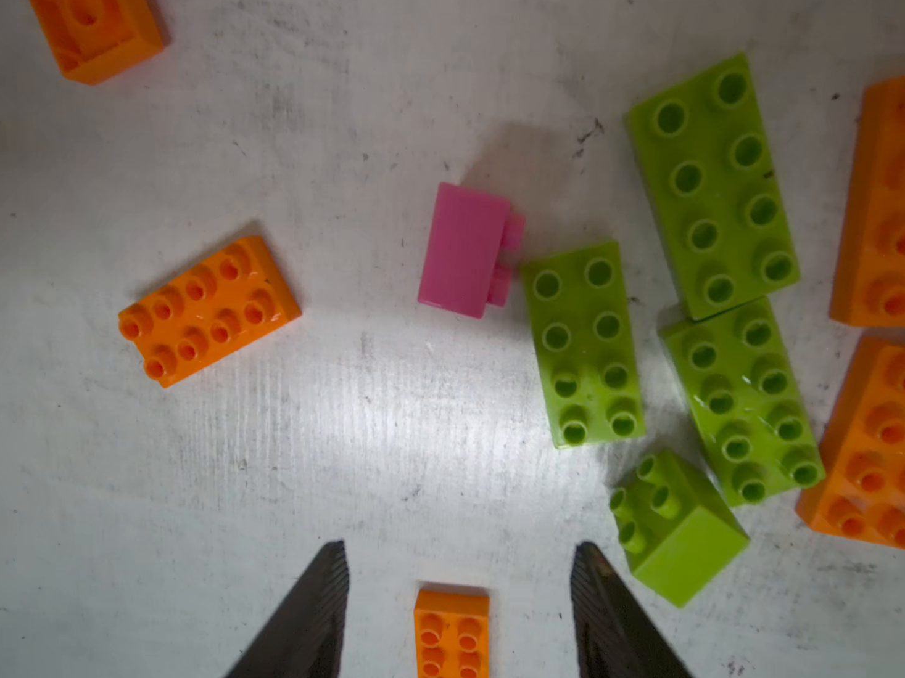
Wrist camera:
Query: Current distance from fingertips to the pink brick at (466, 249) (centimetres)?
Result: 7.6
